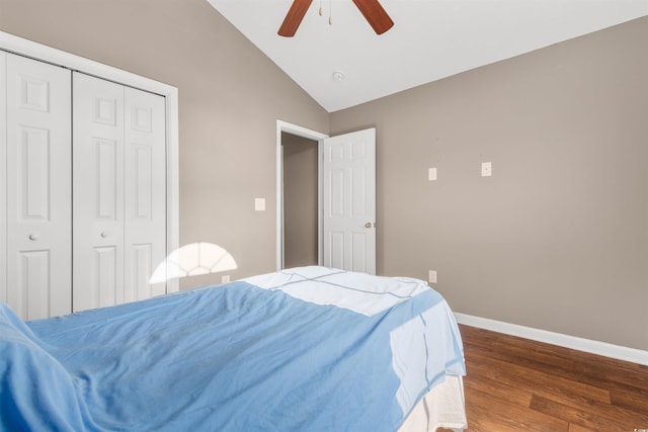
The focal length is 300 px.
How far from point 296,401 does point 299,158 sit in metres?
3.90

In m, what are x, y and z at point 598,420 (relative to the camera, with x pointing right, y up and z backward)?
(1.38, -1.02, -1.49)

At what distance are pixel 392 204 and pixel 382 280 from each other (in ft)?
6.08

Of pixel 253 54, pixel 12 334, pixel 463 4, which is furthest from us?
pixel 253 54

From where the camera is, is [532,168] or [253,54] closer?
[532,168]

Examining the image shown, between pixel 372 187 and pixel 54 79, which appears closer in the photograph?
pixel 54 79

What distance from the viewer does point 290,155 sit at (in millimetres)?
4539

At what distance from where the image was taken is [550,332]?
7.90ft

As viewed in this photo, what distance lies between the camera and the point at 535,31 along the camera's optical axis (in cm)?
235

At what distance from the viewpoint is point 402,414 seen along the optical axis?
3.02 ft

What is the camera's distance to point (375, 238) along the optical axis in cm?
339

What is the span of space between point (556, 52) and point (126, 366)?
132 inches

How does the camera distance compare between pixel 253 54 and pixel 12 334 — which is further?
pixel 253 54

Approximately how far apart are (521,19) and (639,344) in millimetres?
2500

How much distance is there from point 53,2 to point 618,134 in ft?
12.9

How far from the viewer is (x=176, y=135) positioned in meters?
2.46

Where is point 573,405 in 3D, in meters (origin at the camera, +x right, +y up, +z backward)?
(1.35, -1.02, -1.61)

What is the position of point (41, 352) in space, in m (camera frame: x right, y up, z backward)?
(-0.56, -0.27, -0.58)

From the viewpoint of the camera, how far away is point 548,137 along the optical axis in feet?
7.95

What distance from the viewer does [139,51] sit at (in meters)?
2.27

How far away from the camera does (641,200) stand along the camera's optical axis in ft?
6.81

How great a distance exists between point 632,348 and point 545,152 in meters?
1.54

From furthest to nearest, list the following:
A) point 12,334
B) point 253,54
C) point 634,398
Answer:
point 253,54 > point 634,398 > point 12,334
